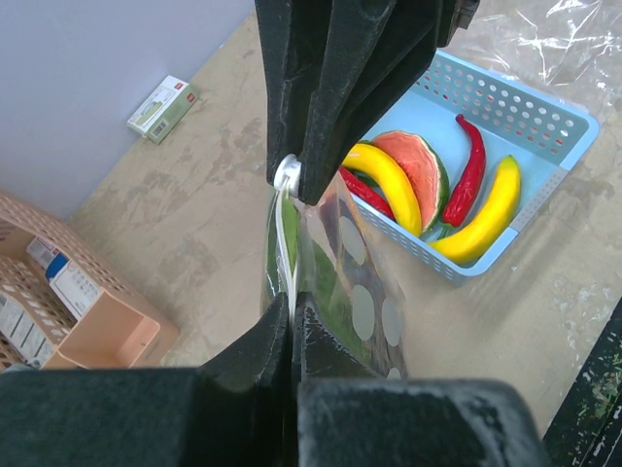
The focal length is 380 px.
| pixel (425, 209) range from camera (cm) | 44.0 |
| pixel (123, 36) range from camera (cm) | 56.4 |
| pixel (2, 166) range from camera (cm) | 52.6 |
